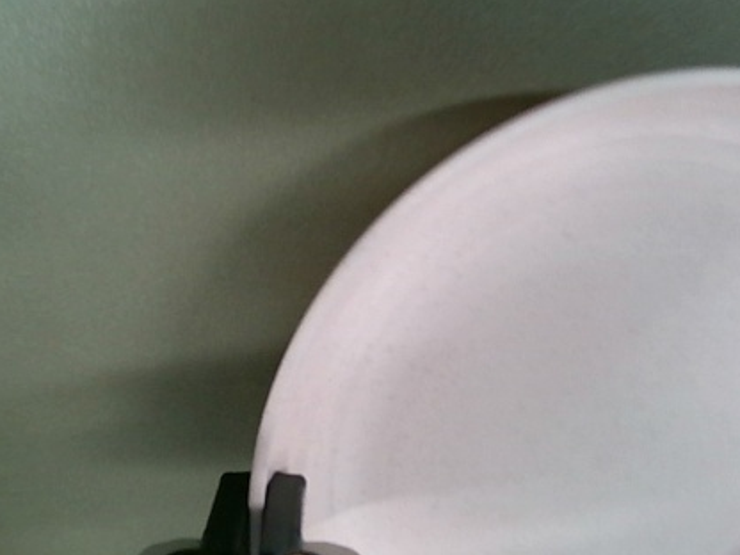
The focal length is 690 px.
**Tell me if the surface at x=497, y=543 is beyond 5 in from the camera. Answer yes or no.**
Yes.

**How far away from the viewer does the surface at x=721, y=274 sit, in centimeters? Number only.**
17.3

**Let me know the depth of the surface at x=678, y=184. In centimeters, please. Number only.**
15.9

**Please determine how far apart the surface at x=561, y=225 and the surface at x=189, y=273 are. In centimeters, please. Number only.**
8.7

